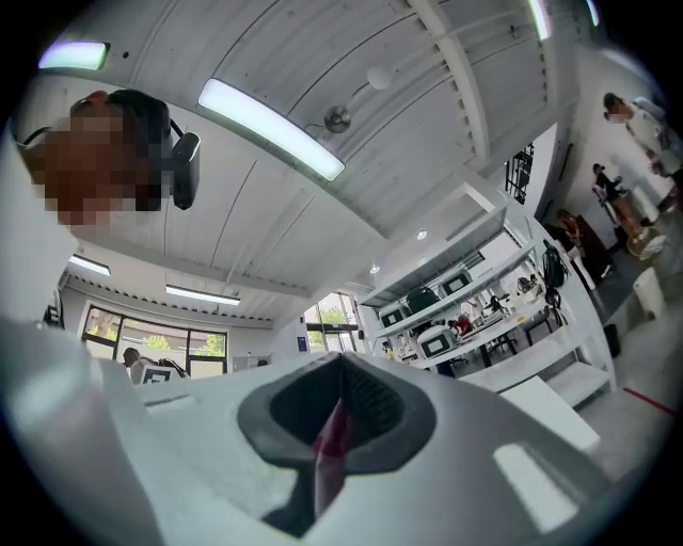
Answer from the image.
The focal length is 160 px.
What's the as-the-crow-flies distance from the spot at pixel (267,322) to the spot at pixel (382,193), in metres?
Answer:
4.326m
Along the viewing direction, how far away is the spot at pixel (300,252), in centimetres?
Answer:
251.8cm
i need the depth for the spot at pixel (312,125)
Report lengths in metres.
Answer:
1.140m
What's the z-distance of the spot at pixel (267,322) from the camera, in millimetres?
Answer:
4286mm
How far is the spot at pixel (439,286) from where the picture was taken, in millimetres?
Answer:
1449mm
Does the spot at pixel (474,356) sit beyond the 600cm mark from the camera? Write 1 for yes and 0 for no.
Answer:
0
